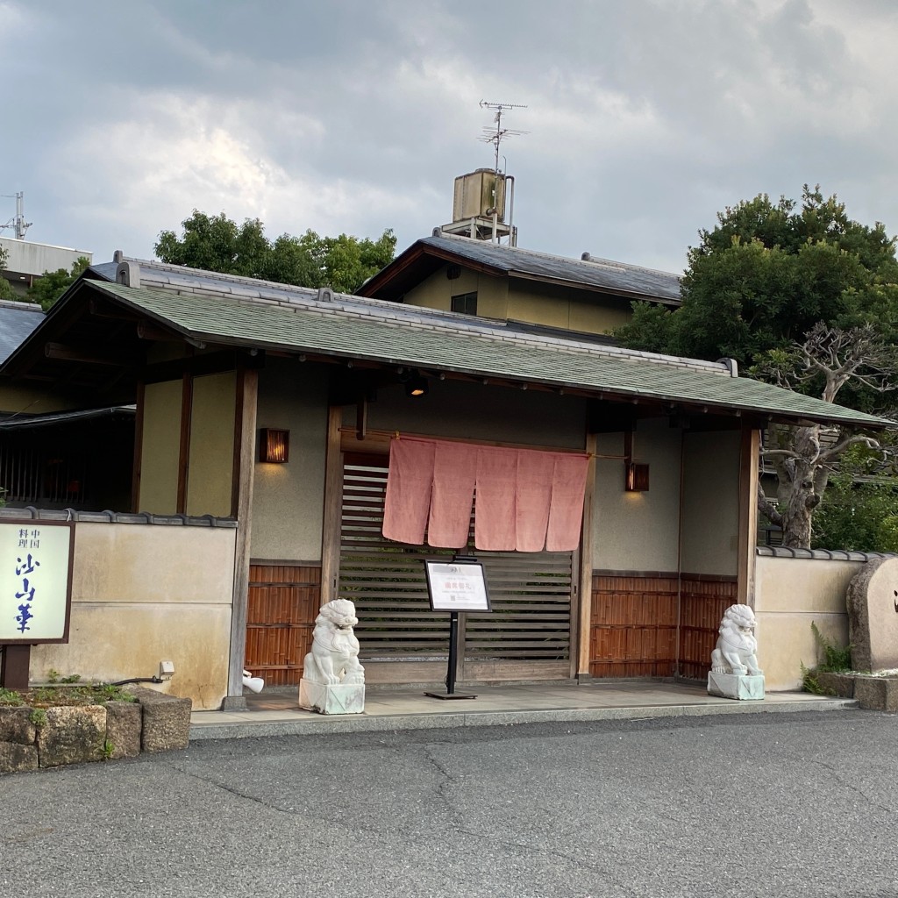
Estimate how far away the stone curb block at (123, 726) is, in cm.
727.0
